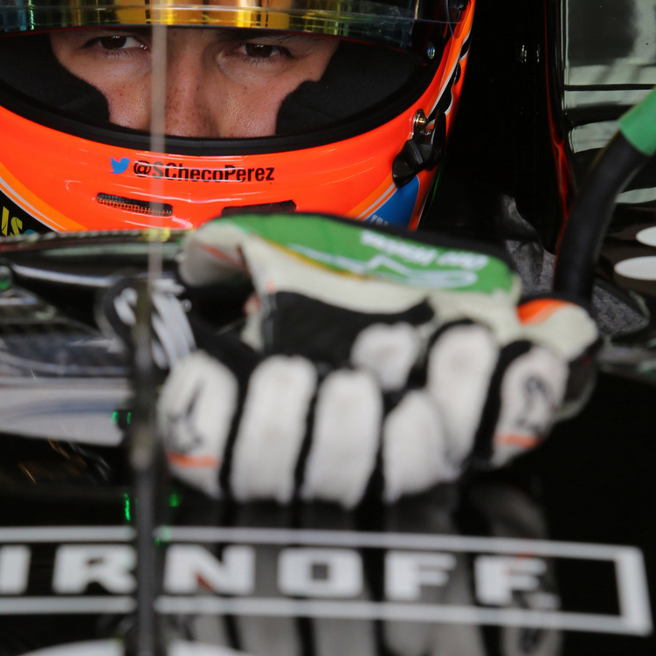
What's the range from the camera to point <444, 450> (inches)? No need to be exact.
43 in

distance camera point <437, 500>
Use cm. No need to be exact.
108 cm

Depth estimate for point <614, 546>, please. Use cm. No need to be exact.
107 cm

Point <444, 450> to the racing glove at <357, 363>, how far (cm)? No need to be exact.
5 cm

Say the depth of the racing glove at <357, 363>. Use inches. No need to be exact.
42 in

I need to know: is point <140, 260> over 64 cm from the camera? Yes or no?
yes

